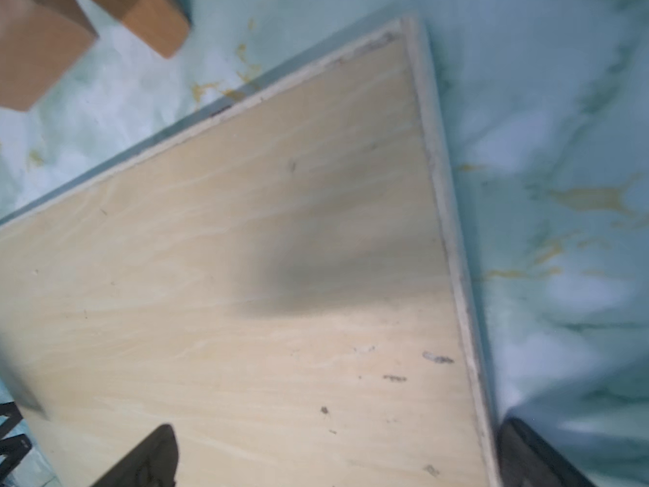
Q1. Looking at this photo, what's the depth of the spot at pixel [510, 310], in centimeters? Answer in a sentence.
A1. From where the picture was taken, the spot at pixel [510, 310] is about 8.1 centimeters away.

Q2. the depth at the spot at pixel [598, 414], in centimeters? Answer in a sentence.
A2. The spot at pixel [598, 414] lies at roughly 7.8 centimeters from the camera.

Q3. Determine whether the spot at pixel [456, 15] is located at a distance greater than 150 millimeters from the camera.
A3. No.

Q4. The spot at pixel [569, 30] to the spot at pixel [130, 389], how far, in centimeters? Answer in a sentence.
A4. The spot at pixel [569, 30] and the spot at pixel [130, 389] sit about 22.6 centimeters from each other.

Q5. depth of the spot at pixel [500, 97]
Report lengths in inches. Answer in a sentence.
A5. Seen from the camera, the spot at pixel [500, 97] lies at a depth of 2.8 inches.

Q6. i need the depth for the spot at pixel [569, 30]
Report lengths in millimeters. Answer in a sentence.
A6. The spot at pixel [569, 30] appears at a camera distance of 62 millimeters.

